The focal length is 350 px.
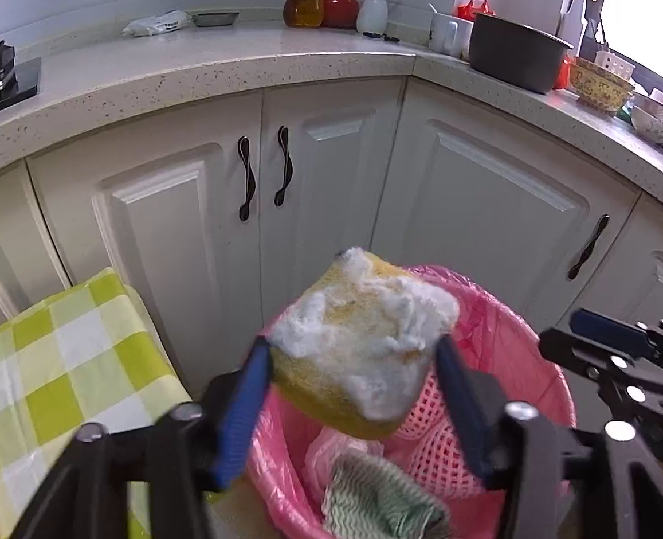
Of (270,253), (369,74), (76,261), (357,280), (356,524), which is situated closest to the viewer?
(357,280)

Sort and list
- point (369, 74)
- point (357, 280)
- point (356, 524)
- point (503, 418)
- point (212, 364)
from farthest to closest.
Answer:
point (212, 364)
point (369, 74)
point (356, 524)
point (357, 280)
point (503, 418)

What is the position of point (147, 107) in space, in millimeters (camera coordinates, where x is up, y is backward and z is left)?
(153, -282, 180)

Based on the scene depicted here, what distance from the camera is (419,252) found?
0.740m

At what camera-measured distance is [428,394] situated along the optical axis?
287 millimetres

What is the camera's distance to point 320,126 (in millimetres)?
511

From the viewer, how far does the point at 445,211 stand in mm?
644

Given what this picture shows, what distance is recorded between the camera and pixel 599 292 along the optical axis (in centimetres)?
46.7

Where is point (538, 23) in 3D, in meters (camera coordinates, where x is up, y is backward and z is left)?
(0.724, -0.717, -0.600)

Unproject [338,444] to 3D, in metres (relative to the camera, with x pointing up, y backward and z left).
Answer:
(-0.149, -0.276, -0.005)

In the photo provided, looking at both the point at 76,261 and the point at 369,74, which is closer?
the point at 76,261

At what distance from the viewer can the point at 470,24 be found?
530mm

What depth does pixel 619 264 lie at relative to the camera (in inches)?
16.62

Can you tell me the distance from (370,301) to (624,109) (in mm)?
868

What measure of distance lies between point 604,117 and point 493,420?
0.750 m

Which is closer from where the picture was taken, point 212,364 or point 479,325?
point 479,325

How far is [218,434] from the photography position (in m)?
0.075

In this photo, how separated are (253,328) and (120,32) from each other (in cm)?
76.7

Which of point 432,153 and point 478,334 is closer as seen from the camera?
point 478,334

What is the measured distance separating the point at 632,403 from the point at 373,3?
88.0 centimetres

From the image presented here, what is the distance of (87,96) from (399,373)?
326 millimetres

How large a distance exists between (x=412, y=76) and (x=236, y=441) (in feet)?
2.083

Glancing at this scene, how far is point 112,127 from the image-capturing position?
0.289 m
